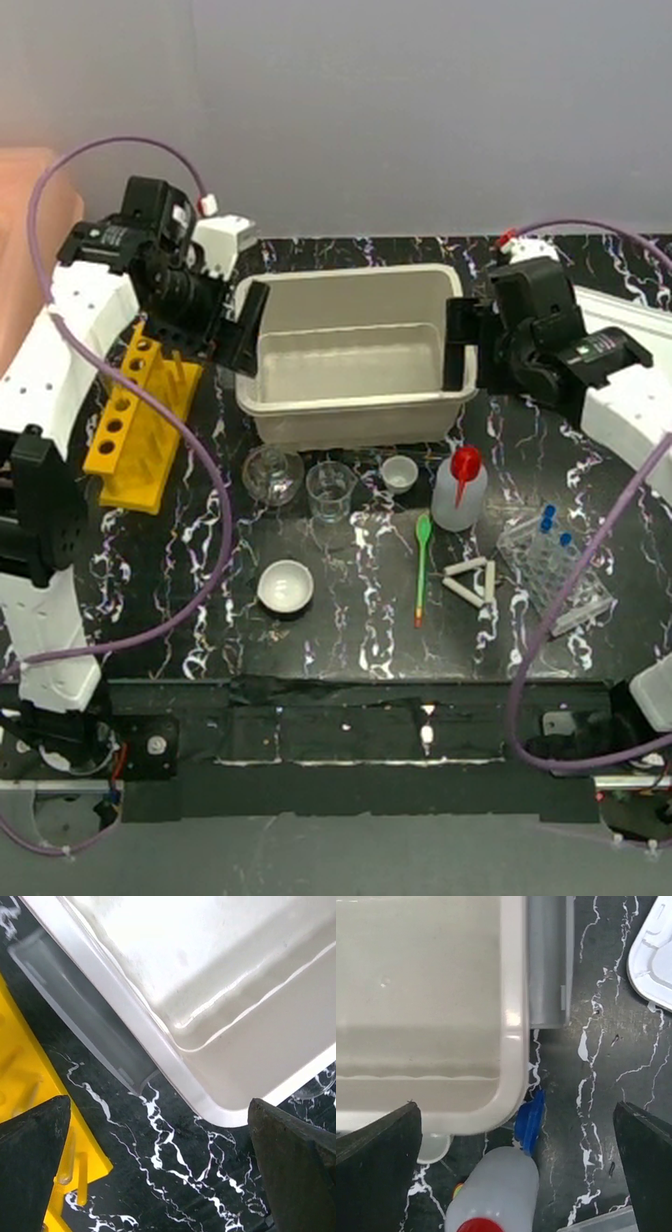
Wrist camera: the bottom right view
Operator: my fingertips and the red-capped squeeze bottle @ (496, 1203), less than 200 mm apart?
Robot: yes
